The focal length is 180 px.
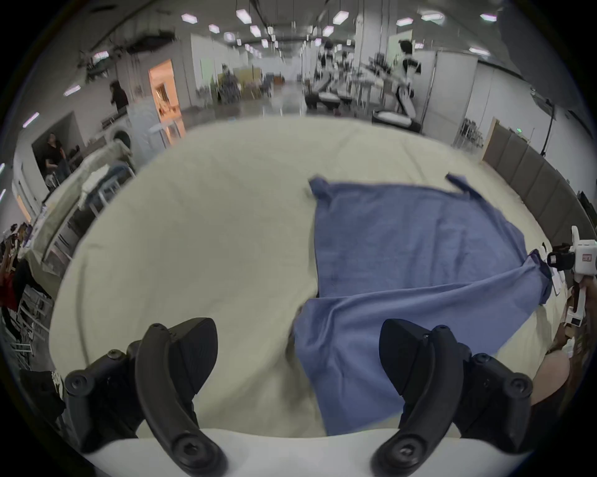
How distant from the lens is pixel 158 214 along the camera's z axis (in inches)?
11.06

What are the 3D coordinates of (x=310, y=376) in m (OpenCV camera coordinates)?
(0.011, 0.127, 0.132)

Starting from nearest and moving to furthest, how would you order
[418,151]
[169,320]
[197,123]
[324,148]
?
[169,320]
[324,148]
[418,151]
[197,123]

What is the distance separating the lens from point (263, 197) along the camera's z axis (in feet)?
0.98

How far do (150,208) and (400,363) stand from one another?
46.3 cm

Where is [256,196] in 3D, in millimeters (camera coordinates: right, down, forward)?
(-75, -76, 302)

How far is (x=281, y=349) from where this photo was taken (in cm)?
15.1

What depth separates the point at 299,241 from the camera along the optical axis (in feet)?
0.78

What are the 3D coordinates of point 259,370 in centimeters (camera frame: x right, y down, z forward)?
(-3.7, 12.6, 13.6)

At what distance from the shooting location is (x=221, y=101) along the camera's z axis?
4612mm

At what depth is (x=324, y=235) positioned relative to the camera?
0.24m

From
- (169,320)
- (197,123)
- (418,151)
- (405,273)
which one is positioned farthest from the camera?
(197,123)

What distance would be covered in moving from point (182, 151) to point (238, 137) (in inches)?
8.61

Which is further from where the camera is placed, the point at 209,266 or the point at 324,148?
the point at 324,148

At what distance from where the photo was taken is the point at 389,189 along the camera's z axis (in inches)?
12.79

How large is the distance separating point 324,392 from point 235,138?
27.41 inches

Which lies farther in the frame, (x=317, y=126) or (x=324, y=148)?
(x=317, y=126)

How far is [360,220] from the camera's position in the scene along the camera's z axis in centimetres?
26.1

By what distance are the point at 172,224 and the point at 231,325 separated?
0.21m

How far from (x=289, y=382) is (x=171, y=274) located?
0.657ft

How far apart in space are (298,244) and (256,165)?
0.831ft

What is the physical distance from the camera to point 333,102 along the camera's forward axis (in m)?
2.78

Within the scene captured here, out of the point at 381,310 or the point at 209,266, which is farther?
the point at 209,266
